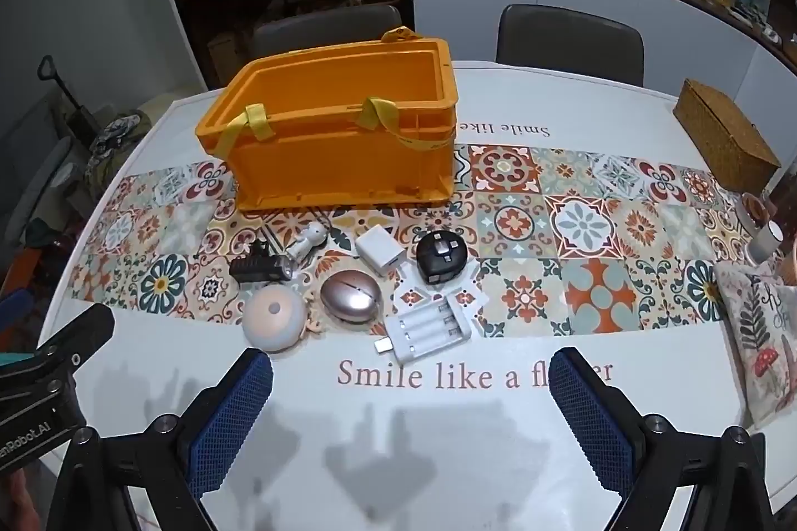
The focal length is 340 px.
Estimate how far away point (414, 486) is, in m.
0.25
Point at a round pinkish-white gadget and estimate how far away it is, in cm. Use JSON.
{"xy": [273, 320], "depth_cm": 31.1}
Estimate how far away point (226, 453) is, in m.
0.07
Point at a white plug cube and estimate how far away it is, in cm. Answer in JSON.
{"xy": [379, 249], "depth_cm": 36.2}
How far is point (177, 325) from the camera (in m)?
0.34
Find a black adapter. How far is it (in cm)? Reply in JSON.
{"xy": [440, 257], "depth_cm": 34.8}
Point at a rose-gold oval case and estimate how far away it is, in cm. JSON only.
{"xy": [351, 301], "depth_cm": 32.3}
